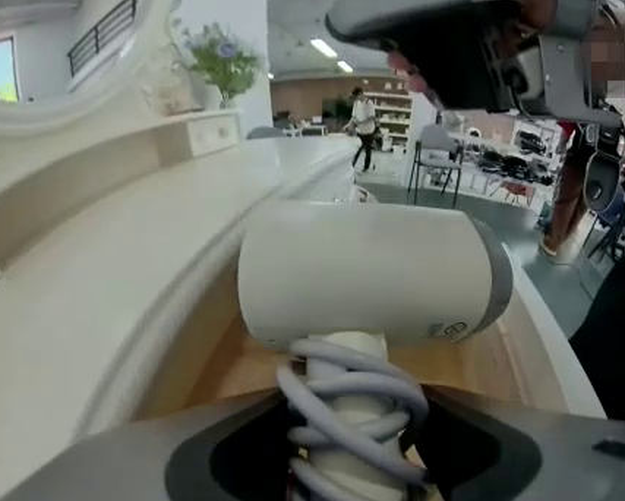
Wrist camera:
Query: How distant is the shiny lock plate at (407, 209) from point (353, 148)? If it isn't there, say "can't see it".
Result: can't see it
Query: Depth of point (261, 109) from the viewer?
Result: 94.5 cm
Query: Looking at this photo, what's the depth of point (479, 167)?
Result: 261.5 cm
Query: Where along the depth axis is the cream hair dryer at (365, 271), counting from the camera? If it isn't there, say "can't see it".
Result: 7.4 cm
